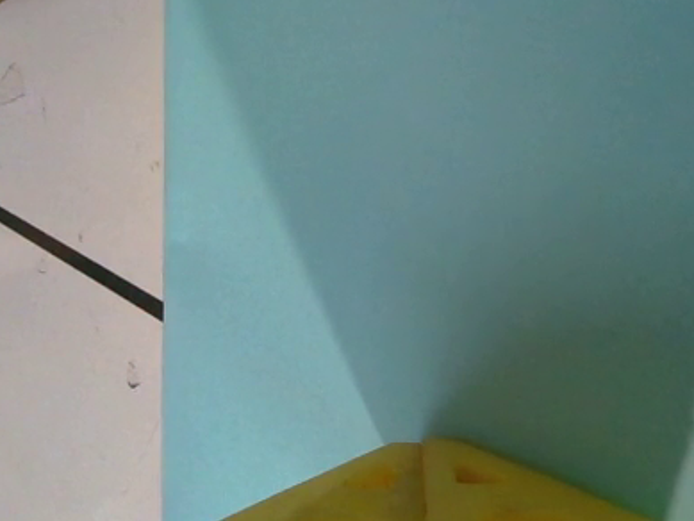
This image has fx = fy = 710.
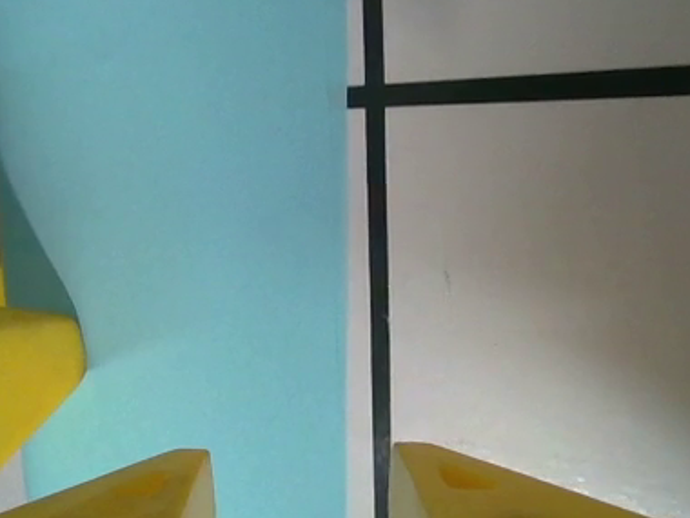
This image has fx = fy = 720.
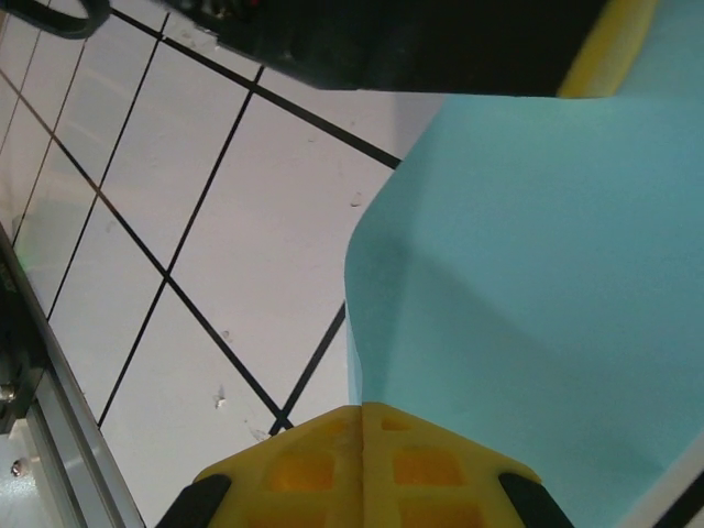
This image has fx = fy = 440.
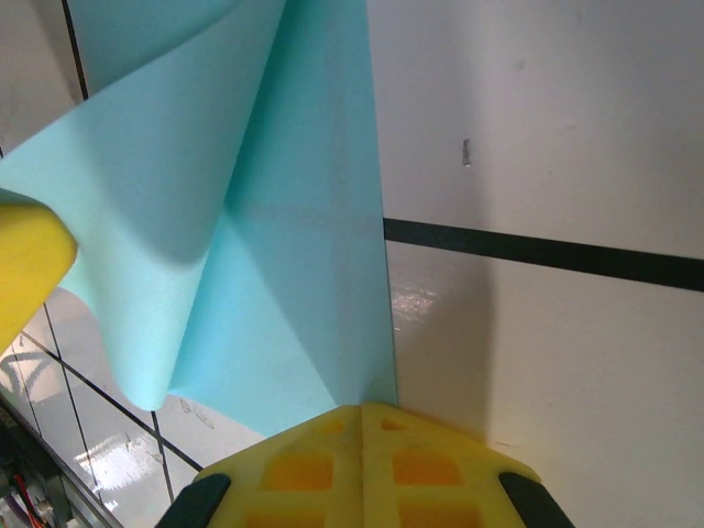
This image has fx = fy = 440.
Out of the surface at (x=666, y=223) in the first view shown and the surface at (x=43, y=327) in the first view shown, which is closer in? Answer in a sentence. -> Of the surface at (x=666, y=223) in the first view shown and the surface at (x=43, y=327) in the first view shown, nearest the camera position is the surface at (x=666, y=223) in the first view shown.
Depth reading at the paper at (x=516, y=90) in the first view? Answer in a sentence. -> The camera sees the paper at (x=516, y=90) in the first view at a depth of 7.6 cm.
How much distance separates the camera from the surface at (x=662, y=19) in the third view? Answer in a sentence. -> Relative to the camera, the surface at (x=662, y=19) in the third view sits at a depth of 10.5 cm.
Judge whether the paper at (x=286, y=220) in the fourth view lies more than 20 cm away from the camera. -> no
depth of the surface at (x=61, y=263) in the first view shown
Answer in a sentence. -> Along the camera's viewing axis, the surface at (x=61, y=263) in the first view shown is 15.1 cm out.
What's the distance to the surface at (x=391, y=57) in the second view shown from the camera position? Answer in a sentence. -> The distance between the camera and the surface at (x=391, y=57) in the second view shown comes out to 12.0 cm.
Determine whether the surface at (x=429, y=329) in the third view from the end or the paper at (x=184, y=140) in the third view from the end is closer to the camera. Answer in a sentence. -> Of the surface at (x=429, y=329) in the third view from the end and the paper at (x=184, y=140) in the third view from the end, the shallower in depth is the surface at (x=429, y=329) in the third view from the end.
